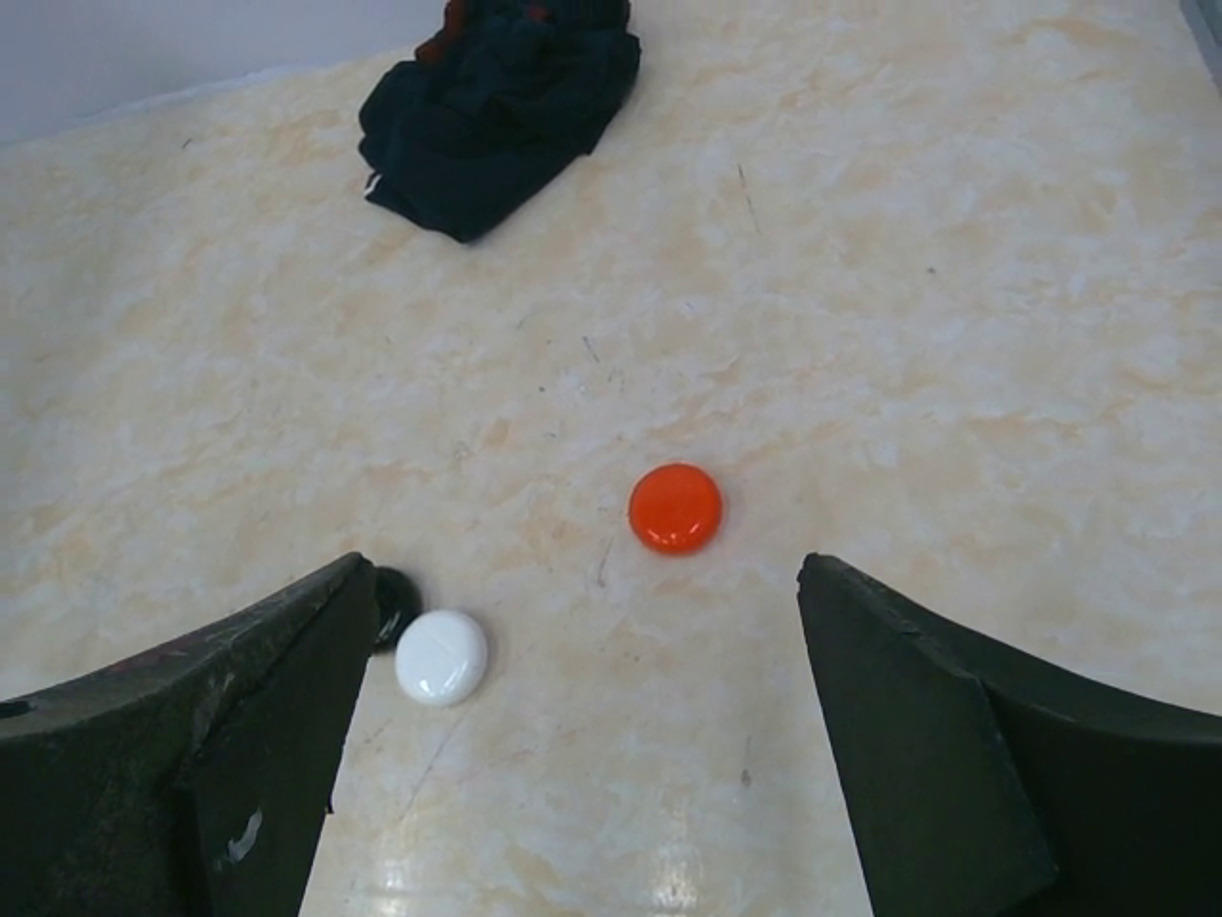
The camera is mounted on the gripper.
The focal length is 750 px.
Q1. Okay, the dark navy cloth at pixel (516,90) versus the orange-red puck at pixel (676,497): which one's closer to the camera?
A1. That's the orange-red puck.

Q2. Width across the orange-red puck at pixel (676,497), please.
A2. Just about 47mm.

